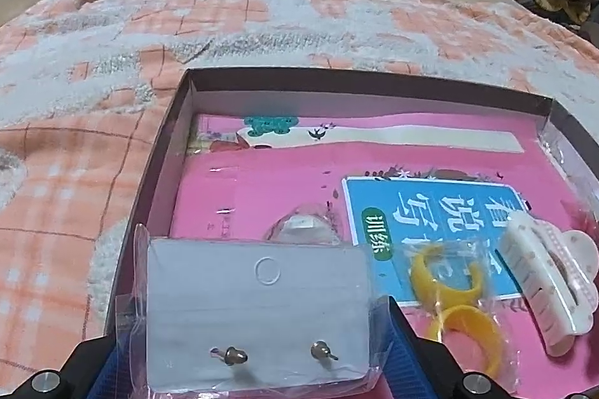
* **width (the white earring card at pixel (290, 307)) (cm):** 3.9
